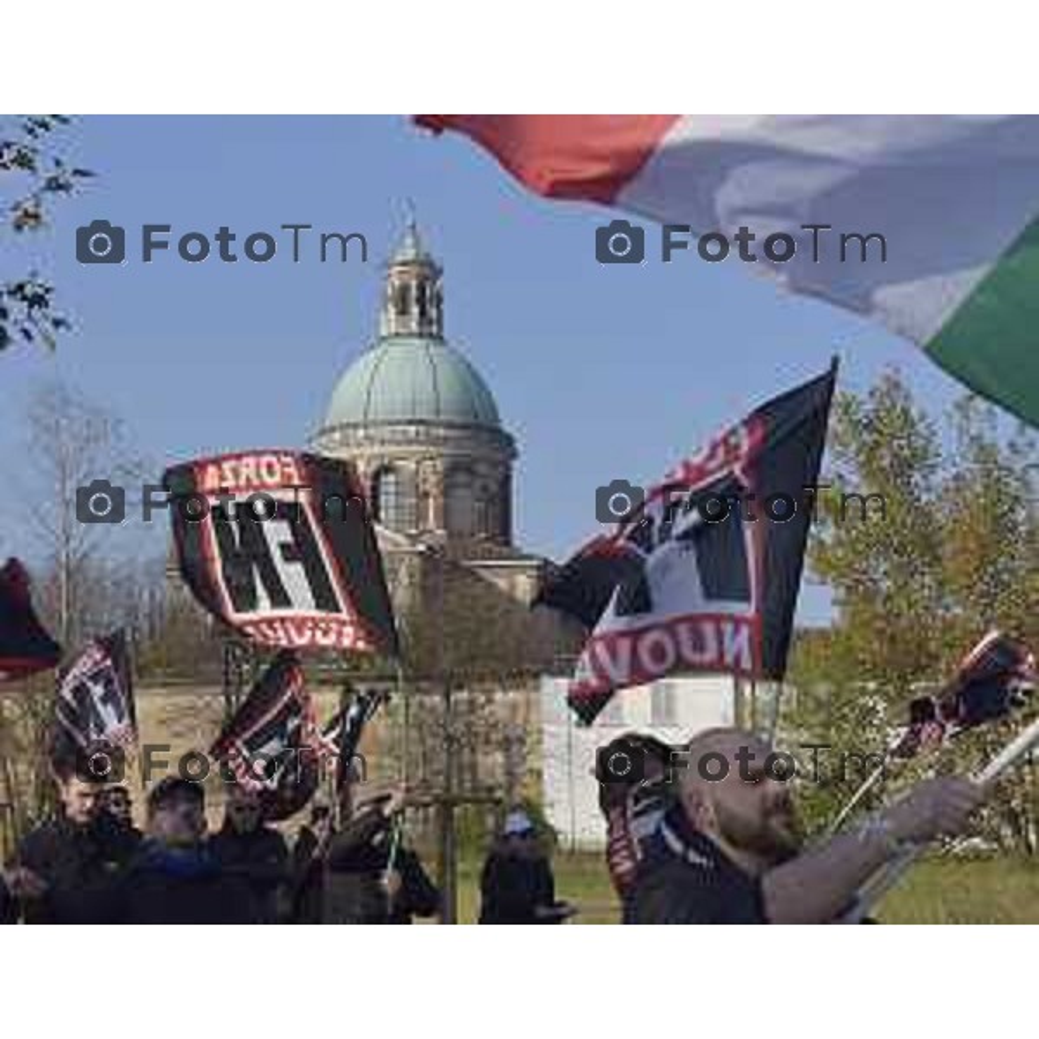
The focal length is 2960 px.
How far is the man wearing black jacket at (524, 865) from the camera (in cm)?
918.0
